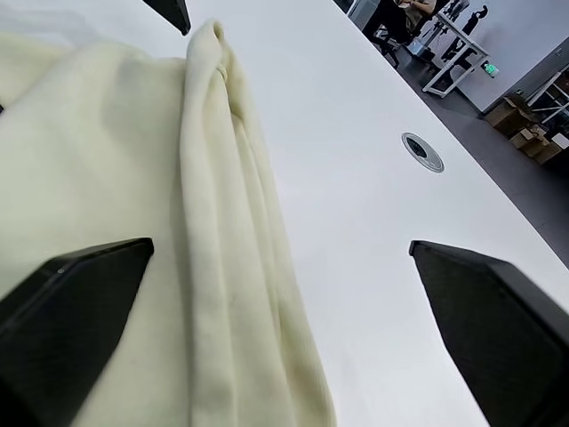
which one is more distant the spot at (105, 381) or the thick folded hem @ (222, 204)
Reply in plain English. Between the spot at (105, 381) and the thick folded hem @ (222, 204), the greater distance from the camera belongs to the thick folded hem @ (222, 204).
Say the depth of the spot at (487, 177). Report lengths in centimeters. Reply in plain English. Measured from the camera, the spot at (487, 177) is 35.4 centimeters away.
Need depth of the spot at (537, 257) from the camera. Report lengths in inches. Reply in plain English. The camera is separated from the spot at (537, 257) by 11.4 inches.
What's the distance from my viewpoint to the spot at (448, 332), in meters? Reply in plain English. Measured from the camera, the spot at (448, 332) is 0.076 meters away.
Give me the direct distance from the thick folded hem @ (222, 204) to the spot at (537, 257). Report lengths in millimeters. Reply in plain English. A string stretched from the thick folded hem @ (222, 204) to the spot at (537, 257) would measure 350 millimeters.
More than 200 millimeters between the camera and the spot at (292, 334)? No
